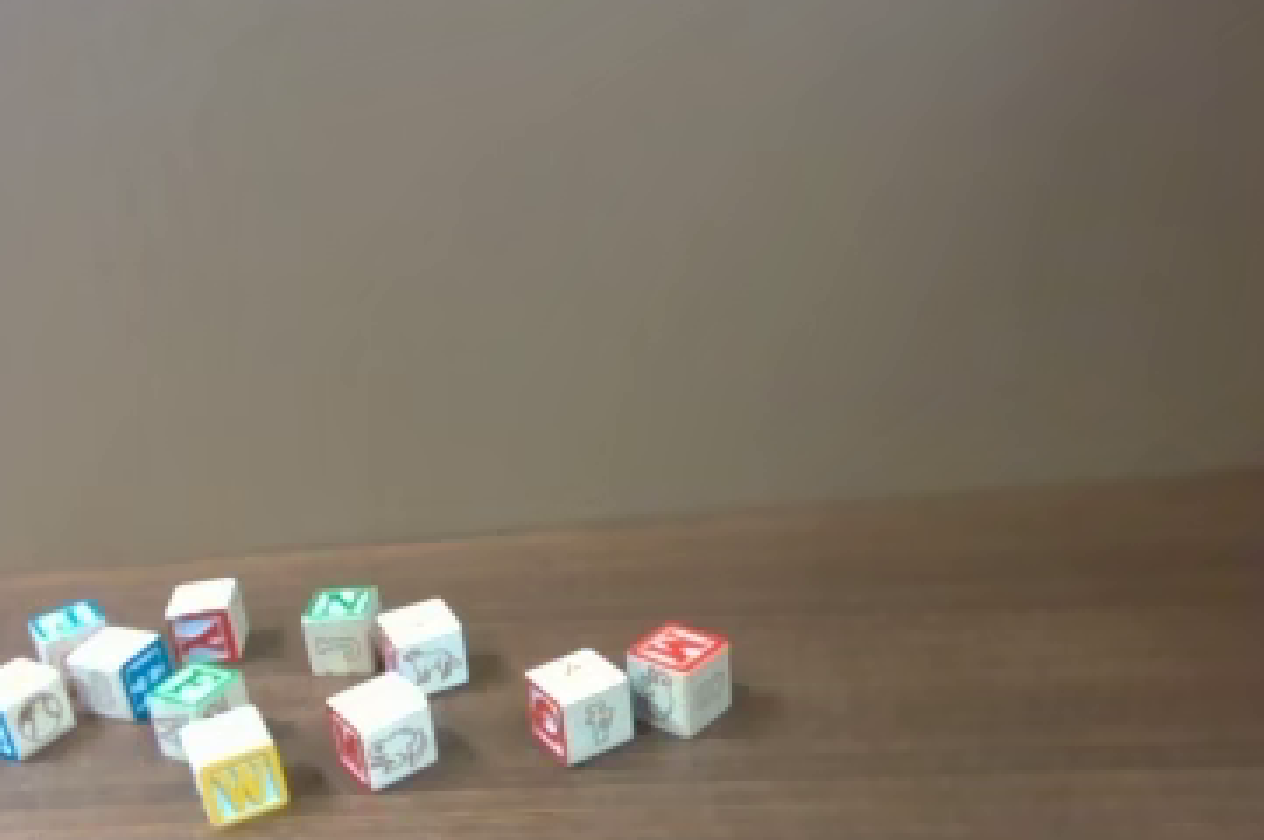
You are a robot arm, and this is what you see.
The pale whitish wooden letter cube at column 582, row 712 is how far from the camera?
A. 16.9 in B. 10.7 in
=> A
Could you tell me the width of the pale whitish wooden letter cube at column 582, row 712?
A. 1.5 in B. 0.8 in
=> A
